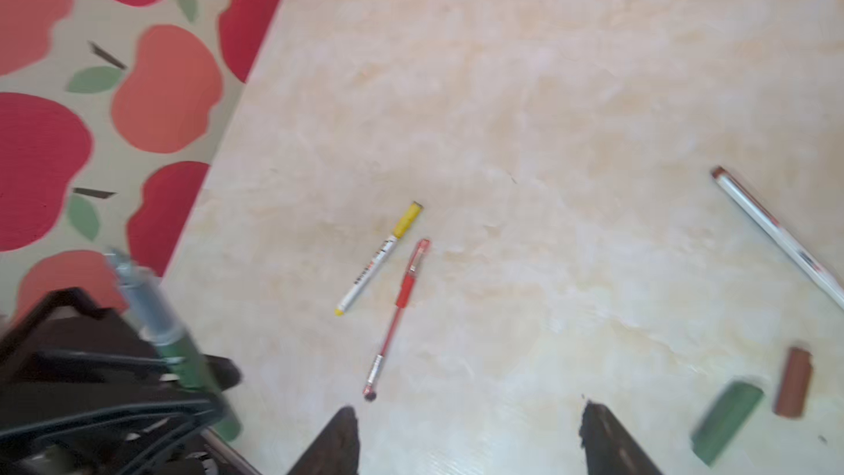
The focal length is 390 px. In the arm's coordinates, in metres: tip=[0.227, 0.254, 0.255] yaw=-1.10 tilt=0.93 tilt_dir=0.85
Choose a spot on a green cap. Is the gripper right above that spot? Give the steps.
Green cap: at (728, 422)
Where the gripper would land: (607, 384)
Error right in the image ≈ 0.074 m
Error up in the image ≈ -0.020 m
Image right, in the arm's axes = (cos(yaw), sin(yaw)) = (cos(-1.10), sin(-1.10)) = (0.454, -0.891)
Image up, in the arm's axes = (-sin(yaw), cos(yaw)) = (0.891, 0.454)
Move = error right · image right + error up · image up = 0.074 · (0.454, -0.891) + (-0.020) · (0.891, 0.454) = (0.016, -0.075) m
Target = tip + move = (0.227, 0.254) + (0.016, -0.075) = (0.243, 0.179) m
Distance to move = √(0.016² + (-0.075)²) = 0.077 m
Lined up (within 0.02 m)? 0.077 ≥ 0.02, so no
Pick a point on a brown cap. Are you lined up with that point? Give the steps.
Brown cap: at (793, 381)
Where the gripper would land: (607, 384)
Error right in the image ≈ 0.115 m
Error up in the image ≈ 0.003 m
Image right, in the arm's axes = (cos(yaw), sin(yaw)) = (cos(-1.10), sin(-1.10)) = (0.454, -0.891)
Image up, in the arm's axes = (-sin(yaw), cos(yaw)) = (0.891, 0.454)
Move = error right · image right + error up · image up = 0.115 · (0.454, -0.891) + 0.003 · (0.891, 0.454) = (0.055, -0.101) m
Target = tip + move = (0.227, 0.254) + (0.055, -0.101) = (0.282, 0.153) m
Distance to move = √(0.055² + (-0.101)²) = 0.115 m
Lined up (within 0.02 m)? 0.115 ≥ 0.02, so no
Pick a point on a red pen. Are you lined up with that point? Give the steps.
Red pen: at (398, 313)
Where the gripper would land: (607, 384)
Error right in the image ≈ -0.194 m
Error up in the image ≈ 0.060 m
Image right, in the arm's axes = (cos(yaw), sin(yaw)) = (cos(-1.10), sin(-1.10)) = (0.454, -0.891)
Image up, in the arm's axes = (-sin(yaw), cos(yaw)) = (0.891, 0.454)
Move = error right · image right + error up · image up = -0.194 · (0.454, -0.891) + 0.060 · (0.891, 0.454) = (-0.035, 0.200) m
Target = tip + move = (0.227, 0.254) + (-0.035, 0.200) = (0.192, 0.454) m
Distance to move = √((-0.035)² + 0.200²) = 0.203 m
Lined up (within 0.02 m)? 0.203 ≥ 0.02, so no
